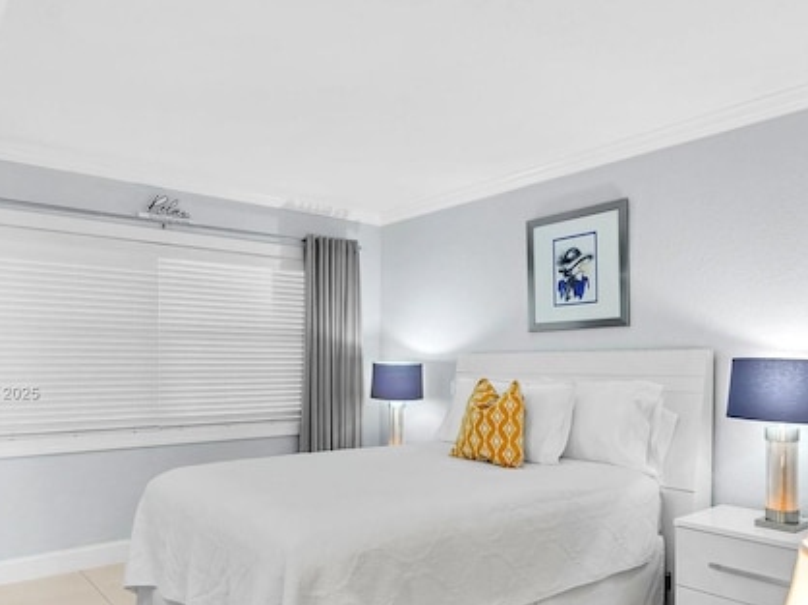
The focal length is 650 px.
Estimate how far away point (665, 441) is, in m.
3.311
